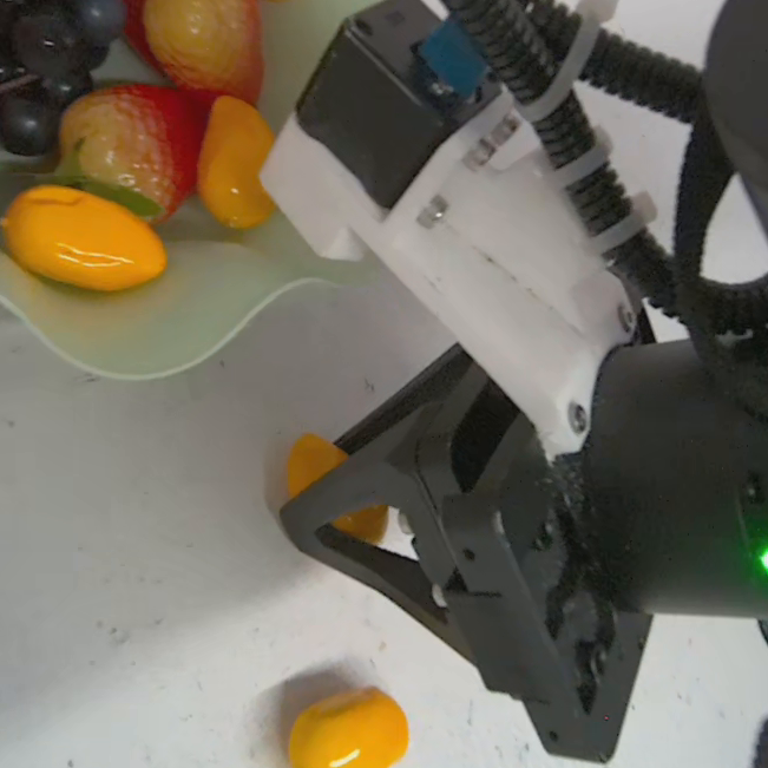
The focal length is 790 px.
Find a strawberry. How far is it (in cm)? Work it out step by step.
Position in the image: (203, 21)
Edge pixels: (143, 31), (260, 31)
Size in the image = 260 - 143 = 117 px
Actual size ≈ 3.5 cm
Depth = focal length * actual size / size in the image = 790 * 3.5 / 117 = 23.6 cm
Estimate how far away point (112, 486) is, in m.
0.221
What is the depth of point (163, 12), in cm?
22.6
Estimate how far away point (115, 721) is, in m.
0.202
